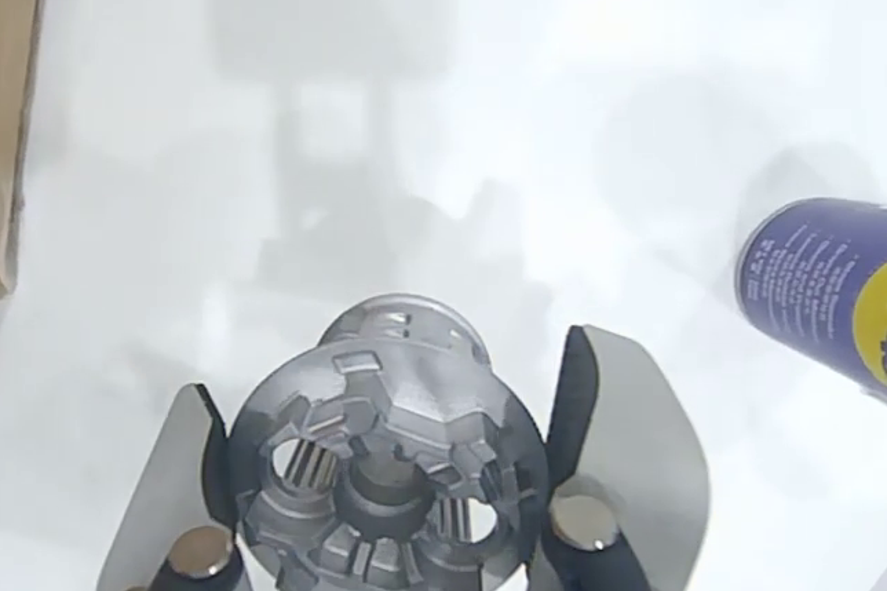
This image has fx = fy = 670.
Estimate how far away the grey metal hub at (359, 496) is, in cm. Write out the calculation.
True size ≈ 5.3 cm
Endpoints: (266, 568), (505, 386)
Size in pixels = √((505 − 266)² + (568 − 386)²) = 300 px
Distance from the camera = focal length × true size / size in pixels = 670 × 5.3 / 300 = 11.8 cm
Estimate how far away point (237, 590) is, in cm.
8.7
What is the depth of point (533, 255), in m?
0.207
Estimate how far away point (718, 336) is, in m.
0.215
